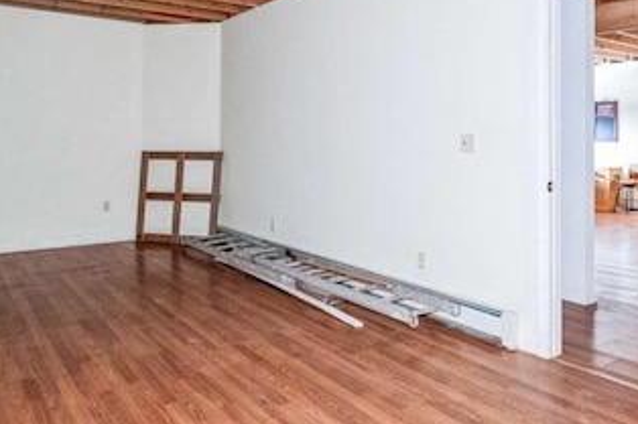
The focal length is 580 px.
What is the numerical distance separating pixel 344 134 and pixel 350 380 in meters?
2.20

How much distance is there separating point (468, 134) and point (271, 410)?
1927mm

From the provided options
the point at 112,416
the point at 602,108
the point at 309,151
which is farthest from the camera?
the point at 602,108

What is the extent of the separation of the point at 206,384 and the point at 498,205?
1839mm

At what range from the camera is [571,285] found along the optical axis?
420 cm

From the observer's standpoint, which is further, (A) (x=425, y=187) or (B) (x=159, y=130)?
(B) (x=159, y=130)

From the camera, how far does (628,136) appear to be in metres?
10.1

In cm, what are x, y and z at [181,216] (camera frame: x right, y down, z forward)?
(-156, 3, 679)

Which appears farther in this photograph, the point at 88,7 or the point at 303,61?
the point at 88,7

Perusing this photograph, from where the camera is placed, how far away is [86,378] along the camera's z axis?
298cm

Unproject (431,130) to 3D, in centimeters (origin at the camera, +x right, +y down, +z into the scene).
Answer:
(75, -54, 370)

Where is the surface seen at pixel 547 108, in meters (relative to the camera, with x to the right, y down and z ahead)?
(1.22, -0.56, 2.97)

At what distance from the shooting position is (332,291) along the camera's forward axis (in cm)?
415

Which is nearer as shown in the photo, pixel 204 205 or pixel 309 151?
pixel 309 151

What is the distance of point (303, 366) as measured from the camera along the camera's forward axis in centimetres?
309

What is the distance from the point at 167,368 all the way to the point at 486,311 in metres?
1.80

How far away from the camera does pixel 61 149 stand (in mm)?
6460

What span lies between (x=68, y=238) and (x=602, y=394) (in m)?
5.69

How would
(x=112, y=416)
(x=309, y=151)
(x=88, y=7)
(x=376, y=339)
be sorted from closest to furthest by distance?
(x=112, y=416) < (x=376, y=339) < (x=309, y=151) < (x=88, y=7)

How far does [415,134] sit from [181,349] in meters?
1.99

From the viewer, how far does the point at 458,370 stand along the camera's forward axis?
9.74 feet

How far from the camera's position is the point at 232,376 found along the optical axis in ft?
9.77

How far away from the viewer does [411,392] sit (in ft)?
8.96
